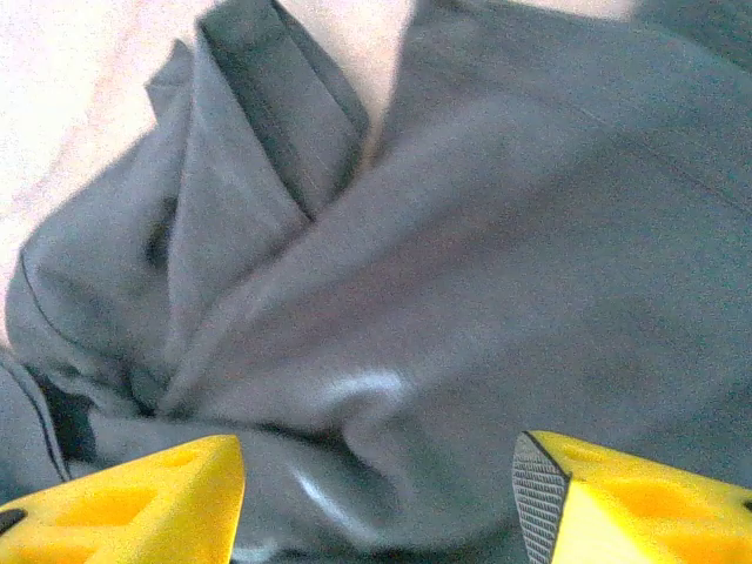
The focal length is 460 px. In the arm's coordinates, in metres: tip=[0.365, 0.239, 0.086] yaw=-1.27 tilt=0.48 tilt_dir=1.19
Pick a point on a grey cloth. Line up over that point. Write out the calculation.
Grey cloth: at (534, 263)
Spot straight below the gripper: (453, 357)
Error right in the image ≈ 0.025 m
Error up in the image ≈ 0.032 m
Image right, in the arm's axes = (cos(yaw), sin(yaw)) = (cos(-1.27), sin(-1.27)) = (0.296, -0.955)
Image up, in the arm's axes = (-sin(yaw), cos(yaw)) = (0.955, 0.296)
Move = error right × image right + error up × image up = 0.025 × (0.296, -0.955) + 0.032 × (0.955, 0.296) = (0.038, -0.014) m
Goal = tip + move = (0.365, 0.239) + (0.038, -0.014) = (0.403, 0.225) m
Length of the move = √(0.038² + (-0.014)²) = 0.040 m
Lined up already (within 0.02 m)? 0.040 ≥ 0.02, so no
